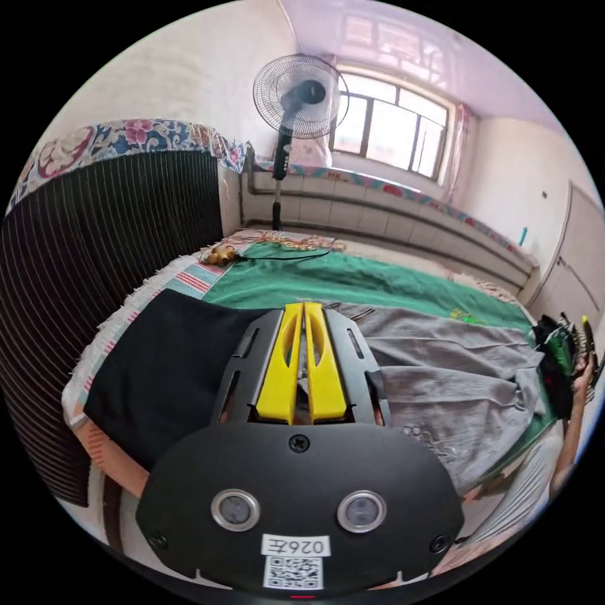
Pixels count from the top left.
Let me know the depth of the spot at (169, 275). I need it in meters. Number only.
0.509

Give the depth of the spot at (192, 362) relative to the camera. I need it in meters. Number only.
0.307

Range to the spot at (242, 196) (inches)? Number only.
53.0

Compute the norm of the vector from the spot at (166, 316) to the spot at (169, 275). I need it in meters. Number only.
0.240

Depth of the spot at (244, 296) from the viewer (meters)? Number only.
0.534

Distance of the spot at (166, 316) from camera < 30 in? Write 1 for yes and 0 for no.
1

